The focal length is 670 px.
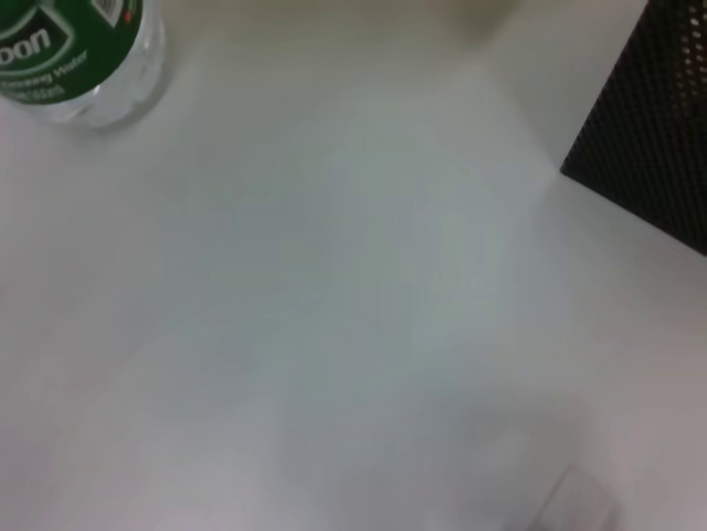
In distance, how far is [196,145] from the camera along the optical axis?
234 mm

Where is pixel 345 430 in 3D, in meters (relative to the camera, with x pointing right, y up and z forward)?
(-0.005, -0.051, 0.208)

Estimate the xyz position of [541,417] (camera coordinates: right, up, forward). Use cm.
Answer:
(5.4, -4.5, 20.2)

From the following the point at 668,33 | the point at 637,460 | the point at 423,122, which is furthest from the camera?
the point at 423,122

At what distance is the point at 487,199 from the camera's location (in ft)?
0.71

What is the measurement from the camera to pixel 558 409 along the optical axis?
20.2 centimetres

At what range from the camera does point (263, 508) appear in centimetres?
20.6

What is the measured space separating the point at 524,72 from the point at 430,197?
0.05 meters

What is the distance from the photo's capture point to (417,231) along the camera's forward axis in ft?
0.72

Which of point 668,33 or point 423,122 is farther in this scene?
point 423,122

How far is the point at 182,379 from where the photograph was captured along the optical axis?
0.713 feet

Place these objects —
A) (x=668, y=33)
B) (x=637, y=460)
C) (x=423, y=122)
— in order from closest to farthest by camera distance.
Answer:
1. (x=668, y=33)
2. (x=637, y=460)
3. (x=423, y=122)

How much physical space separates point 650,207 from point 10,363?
0.21 m

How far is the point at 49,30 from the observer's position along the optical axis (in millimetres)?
187

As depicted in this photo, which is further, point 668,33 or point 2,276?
point 2,276

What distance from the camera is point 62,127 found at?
0.792ft

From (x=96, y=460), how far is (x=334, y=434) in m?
0.08

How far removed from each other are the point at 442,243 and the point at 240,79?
9.3 centimetres

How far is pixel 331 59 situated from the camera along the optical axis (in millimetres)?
234

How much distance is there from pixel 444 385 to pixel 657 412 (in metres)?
0.06

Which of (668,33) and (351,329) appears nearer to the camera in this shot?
(668,33)

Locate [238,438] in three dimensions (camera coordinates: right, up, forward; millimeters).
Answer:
(-39, -54, 211)

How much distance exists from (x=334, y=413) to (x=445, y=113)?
105 millimetres
